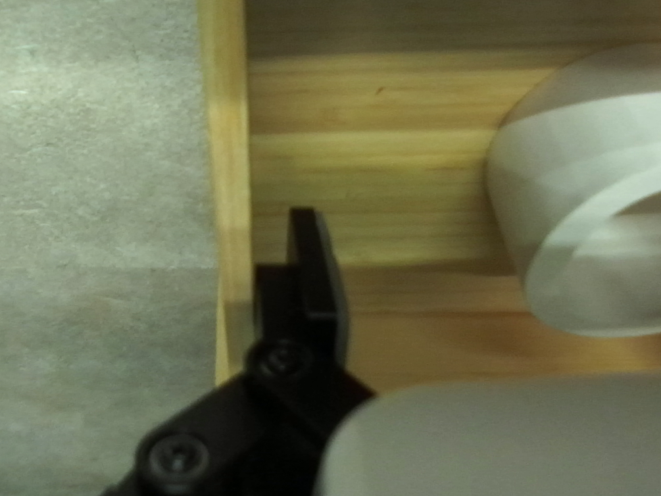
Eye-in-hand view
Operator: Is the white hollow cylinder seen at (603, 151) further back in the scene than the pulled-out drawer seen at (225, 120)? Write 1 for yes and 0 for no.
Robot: 1
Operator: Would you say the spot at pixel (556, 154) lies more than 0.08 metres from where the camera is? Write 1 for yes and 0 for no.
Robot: 1
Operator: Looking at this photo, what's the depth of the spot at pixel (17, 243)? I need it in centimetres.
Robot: That's 23.4 centimetres.
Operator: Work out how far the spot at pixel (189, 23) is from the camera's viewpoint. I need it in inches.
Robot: Around 6.6 inches.
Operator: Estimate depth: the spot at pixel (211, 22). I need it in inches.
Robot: Approximately 3.5 inches.
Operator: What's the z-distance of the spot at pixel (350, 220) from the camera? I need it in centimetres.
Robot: About 22.0 centimetres.
